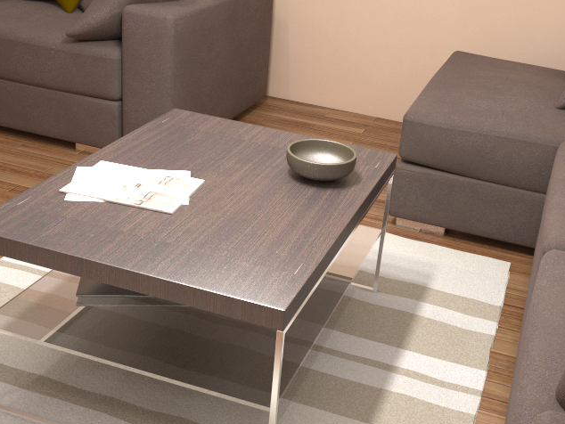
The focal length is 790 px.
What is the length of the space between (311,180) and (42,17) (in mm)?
2194

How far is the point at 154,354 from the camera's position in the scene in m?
2.08

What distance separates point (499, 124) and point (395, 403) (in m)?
1.33

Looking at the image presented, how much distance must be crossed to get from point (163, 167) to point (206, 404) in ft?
2.37

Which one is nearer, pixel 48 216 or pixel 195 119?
pixel 48 216

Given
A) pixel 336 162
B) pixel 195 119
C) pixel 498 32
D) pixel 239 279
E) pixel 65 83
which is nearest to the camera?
pixel 239 279

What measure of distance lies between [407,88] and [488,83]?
3.84 ft

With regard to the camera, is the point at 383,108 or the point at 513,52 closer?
the point at 513,52

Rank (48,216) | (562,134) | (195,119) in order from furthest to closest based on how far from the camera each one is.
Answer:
(562,134) > (195,119) > (48,216)

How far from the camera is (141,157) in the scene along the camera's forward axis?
8.24 ft

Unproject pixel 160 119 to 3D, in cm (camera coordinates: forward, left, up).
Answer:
(284, 43, 33)

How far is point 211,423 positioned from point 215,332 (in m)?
0.27

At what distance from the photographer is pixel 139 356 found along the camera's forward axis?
6.77 ft

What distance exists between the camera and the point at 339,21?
471cm

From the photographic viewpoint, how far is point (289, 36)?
486cm

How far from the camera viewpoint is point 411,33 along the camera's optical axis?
4583 mm

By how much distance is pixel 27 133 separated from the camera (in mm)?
4141

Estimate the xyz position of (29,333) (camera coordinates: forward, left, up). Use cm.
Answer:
(212, 66, -32)

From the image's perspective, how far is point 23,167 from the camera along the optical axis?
375cm

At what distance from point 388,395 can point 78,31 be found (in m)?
2.23

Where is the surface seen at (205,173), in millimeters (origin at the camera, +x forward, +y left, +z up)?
(2435, 234, 119)

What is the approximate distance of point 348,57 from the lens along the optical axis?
478 centimetres

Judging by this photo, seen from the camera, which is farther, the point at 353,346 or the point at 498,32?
the point at 498,32
